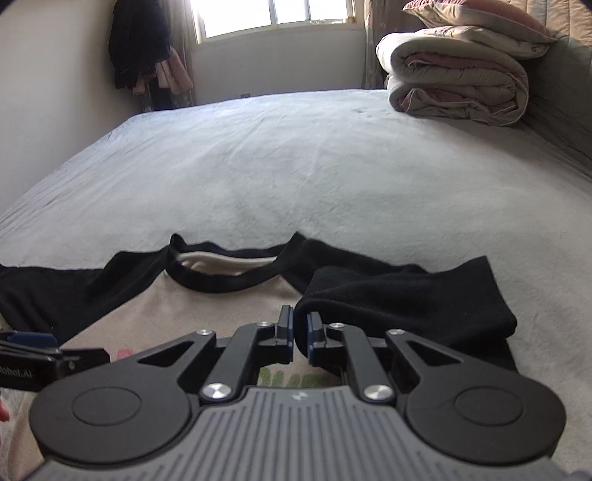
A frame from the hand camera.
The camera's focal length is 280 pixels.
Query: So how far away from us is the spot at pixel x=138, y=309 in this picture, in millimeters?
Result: Somewhere near 232mm.
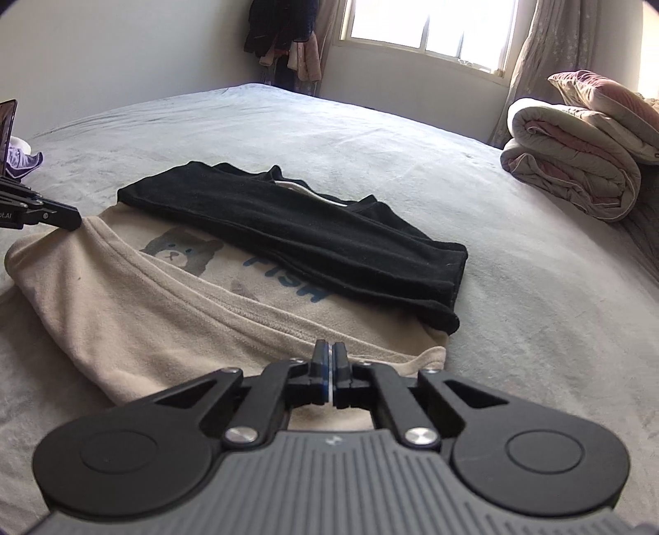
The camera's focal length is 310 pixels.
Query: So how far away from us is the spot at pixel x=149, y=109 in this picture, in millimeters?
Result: Somewhere near 880mm.
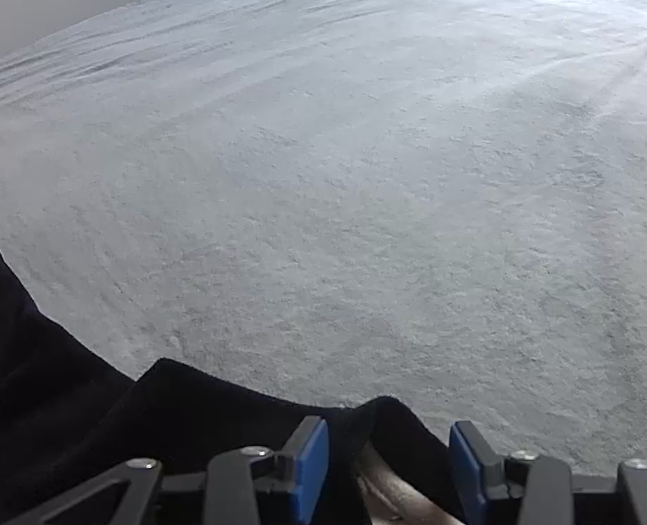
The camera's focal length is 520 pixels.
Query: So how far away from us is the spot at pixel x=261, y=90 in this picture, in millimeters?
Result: Somewhere near 456mm.
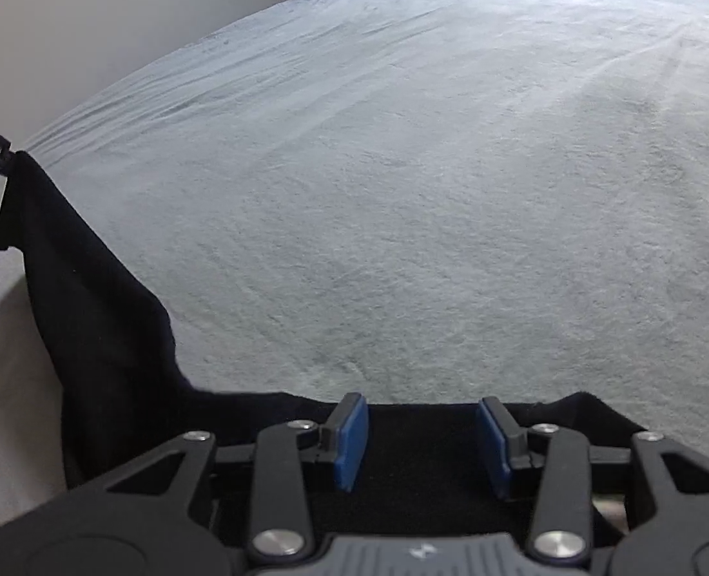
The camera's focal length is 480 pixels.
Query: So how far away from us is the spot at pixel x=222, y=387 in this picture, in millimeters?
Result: Somewhere near 235mm.
